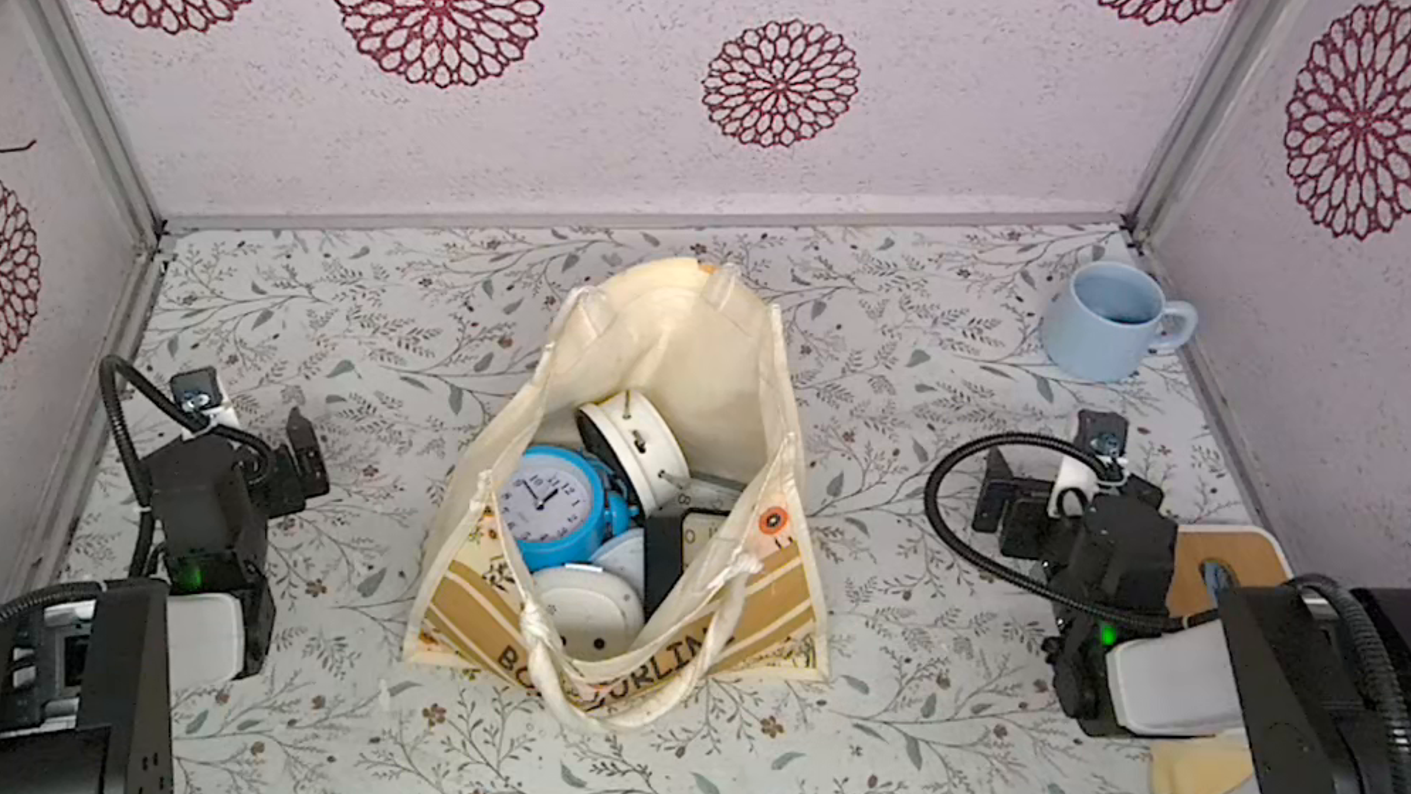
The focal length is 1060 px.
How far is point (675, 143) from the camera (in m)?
1.21
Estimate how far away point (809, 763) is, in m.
0.85
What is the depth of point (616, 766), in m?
0.85
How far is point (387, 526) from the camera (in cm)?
98.8
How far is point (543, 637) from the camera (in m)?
0.64
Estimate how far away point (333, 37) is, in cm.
108.6
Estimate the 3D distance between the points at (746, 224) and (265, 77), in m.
0.56
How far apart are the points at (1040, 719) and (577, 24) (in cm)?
77.2
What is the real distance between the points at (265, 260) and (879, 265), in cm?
69.8
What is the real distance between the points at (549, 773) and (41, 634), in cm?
45.4
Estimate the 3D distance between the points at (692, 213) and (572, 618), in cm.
59.8
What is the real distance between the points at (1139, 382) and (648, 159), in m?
0.57
